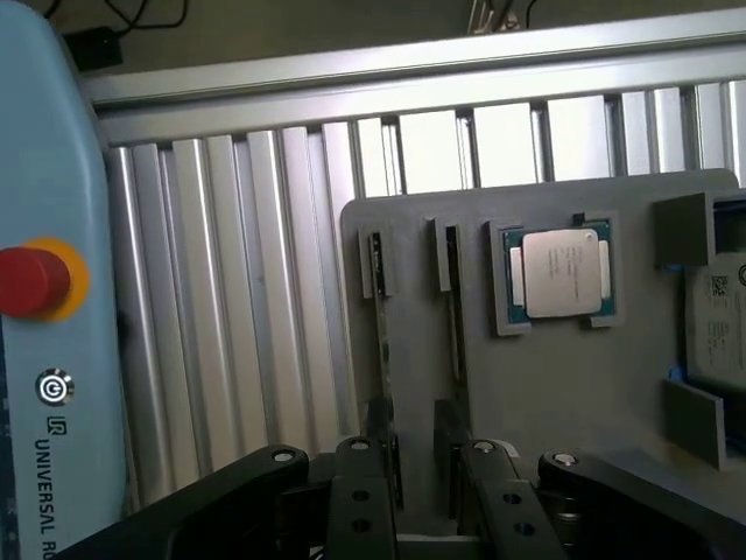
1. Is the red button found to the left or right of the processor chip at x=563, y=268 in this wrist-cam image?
left
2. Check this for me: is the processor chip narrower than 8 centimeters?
yep
